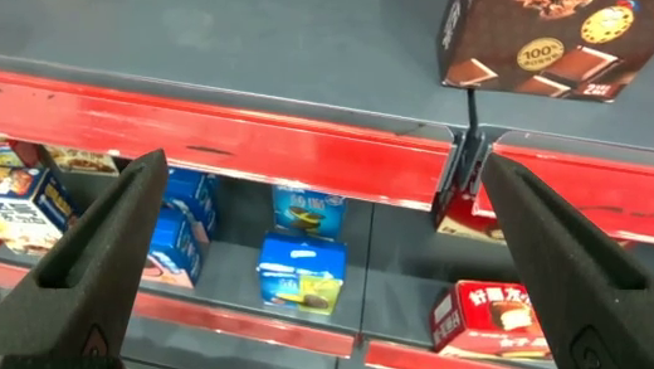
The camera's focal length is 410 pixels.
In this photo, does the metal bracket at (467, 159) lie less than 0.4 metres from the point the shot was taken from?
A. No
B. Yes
B
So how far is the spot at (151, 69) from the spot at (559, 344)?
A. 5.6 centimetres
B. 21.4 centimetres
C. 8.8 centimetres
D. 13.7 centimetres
B
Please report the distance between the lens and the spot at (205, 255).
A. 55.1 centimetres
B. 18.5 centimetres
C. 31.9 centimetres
A
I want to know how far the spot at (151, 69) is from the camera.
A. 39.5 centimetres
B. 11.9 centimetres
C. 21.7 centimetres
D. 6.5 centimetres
C
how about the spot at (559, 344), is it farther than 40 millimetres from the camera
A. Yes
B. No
A
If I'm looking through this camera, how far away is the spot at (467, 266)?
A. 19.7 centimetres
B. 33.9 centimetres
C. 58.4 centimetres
C
